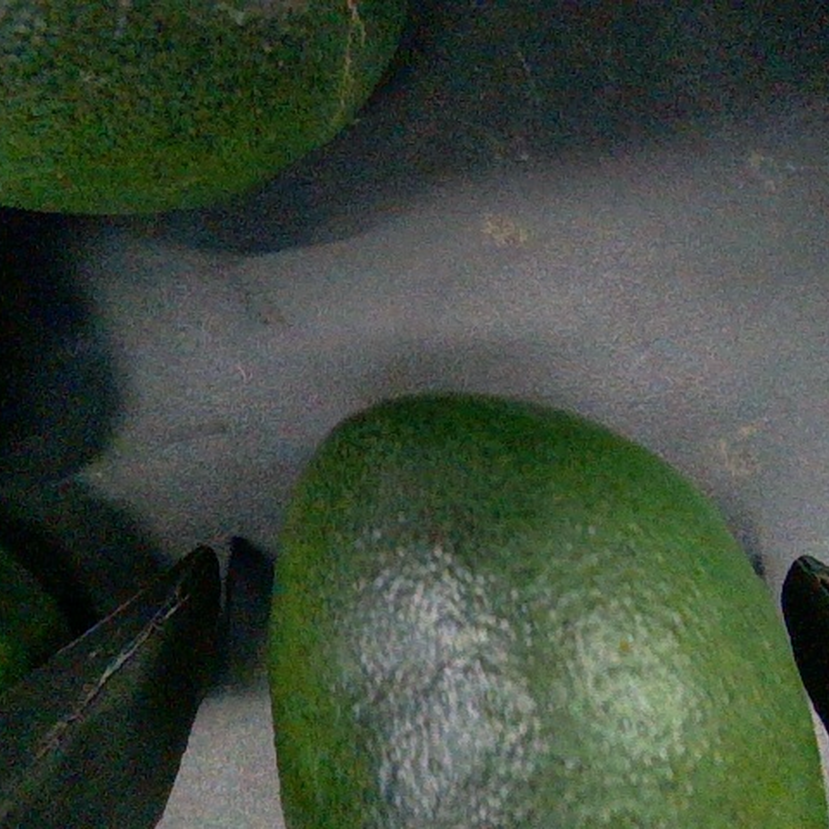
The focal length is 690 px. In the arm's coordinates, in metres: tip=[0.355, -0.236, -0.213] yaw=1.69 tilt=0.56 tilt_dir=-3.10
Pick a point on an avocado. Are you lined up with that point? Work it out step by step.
Avocado: pixel (525, 631)
Where the gripper would land: (497, 577)
Error right in the picture: about -0.003 m
Error up in the picture: about 0.002 m
Picture right, in the arm's axes = (cos(yaw), sin(yaw)) = (cos(1.69), sin(1.69)) = (-0.119, 0.993)
Picture up, in the arm's axes = (-sin(yaw), cos(yaw)) = (-0.993, -0.119)
Move = error right * picture right + error up * picture up = -0.003 * (-0.119, 0.993) + 0.002 * (-0.993, -0.119) = (-0.002, -0.003) m
Target = tip + move = (0.355, -0.236) + (-0.002, -0.003) = (0.353, -0.239) m
Length of the move = sqrt((-0.002)^2 + (-0.003)^2) = 0.004 m
Lined up (within 0.02 m)? 0.004 < 0.02, so yes
